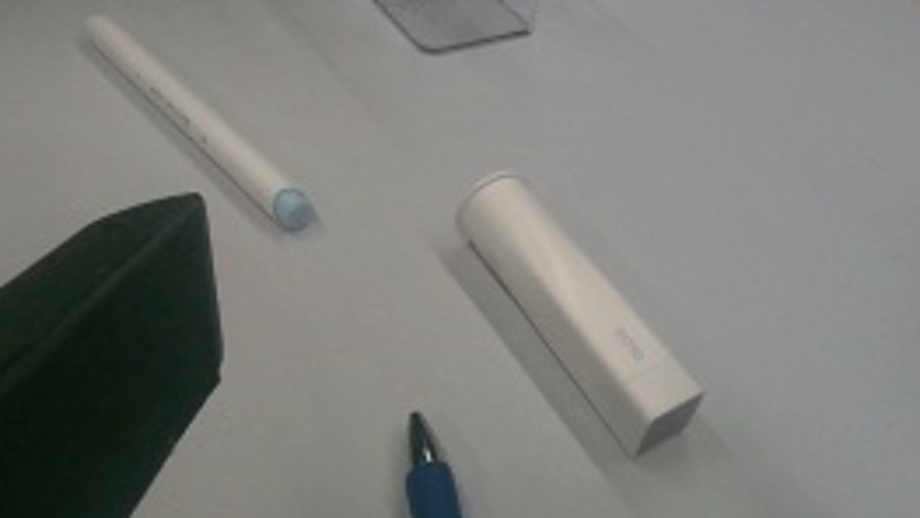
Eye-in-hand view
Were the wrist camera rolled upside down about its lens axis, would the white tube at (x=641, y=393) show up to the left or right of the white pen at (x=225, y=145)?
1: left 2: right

1

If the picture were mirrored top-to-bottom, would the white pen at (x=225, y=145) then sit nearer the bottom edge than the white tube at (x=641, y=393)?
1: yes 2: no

1

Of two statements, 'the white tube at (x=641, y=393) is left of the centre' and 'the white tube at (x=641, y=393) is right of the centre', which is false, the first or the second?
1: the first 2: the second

1

